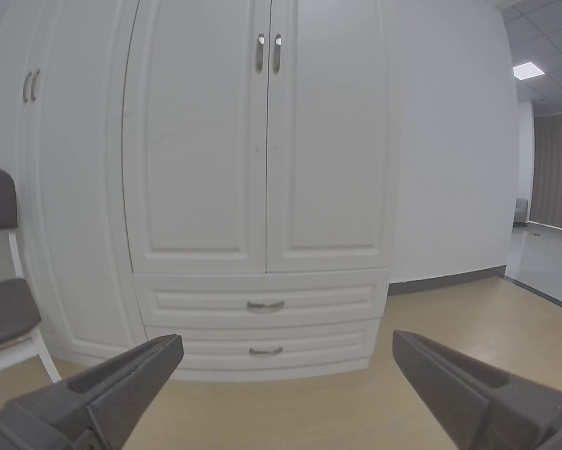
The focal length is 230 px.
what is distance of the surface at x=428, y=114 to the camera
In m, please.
1.145 m.
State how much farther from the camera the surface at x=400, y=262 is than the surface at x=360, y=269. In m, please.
0.648 m.
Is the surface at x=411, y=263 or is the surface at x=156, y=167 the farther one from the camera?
The surface at x=411, y=263.
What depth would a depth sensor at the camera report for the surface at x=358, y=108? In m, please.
0.580 m.
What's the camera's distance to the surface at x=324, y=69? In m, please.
0.548 m.
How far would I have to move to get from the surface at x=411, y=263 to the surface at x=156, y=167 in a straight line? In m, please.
1.467 m.
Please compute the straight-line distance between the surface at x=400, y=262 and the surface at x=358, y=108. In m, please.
1.075 m.
